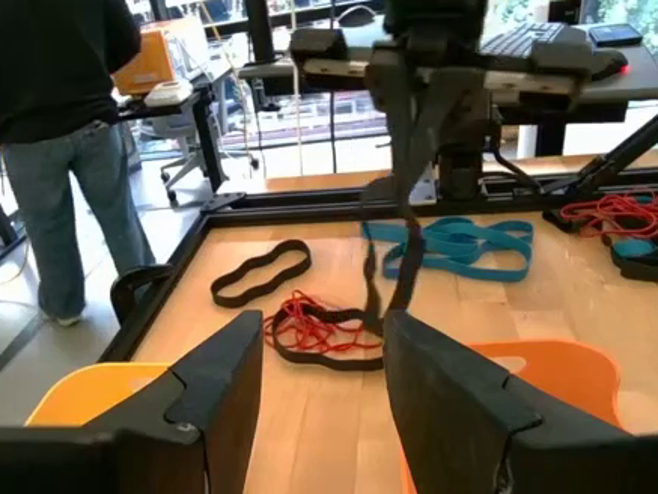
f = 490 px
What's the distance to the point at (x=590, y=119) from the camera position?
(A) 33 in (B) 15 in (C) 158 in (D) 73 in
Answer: (A)
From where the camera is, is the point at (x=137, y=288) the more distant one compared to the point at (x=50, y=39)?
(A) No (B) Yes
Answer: (A)
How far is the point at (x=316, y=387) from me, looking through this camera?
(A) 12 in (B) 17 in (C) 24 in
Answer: (B)
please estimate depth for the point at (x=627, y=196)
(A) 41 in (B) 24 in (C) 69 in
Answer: (B)
